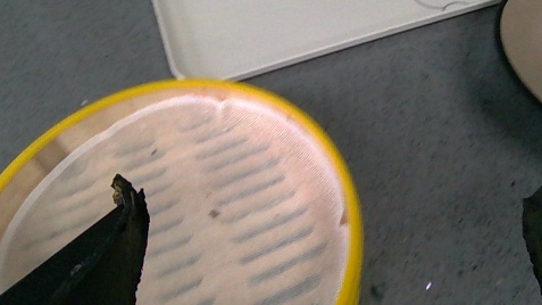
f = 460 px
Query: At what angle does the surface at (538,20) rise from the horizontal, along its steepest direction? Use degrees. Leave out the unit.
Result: 36
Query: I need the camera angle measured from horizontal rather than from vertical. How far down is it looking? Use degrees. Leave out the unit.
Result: 53
